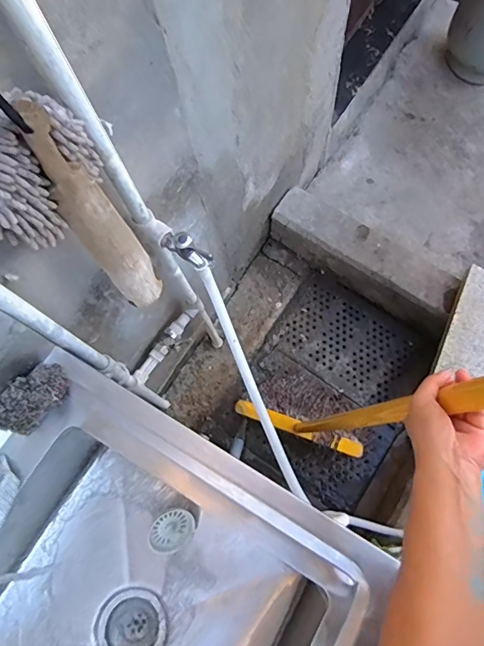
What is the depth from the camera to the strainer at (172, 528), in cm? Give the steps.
Opposite edges: (149, 531), (195, 531)
Physical span across the view ~ 7.4 cm
Apparent span = 195 - 149 = 46 px
Focal length ~ 460 px
Depth = focal length * physical span / apparent span = 460 * 7.4 / 46 = 74.0 cm
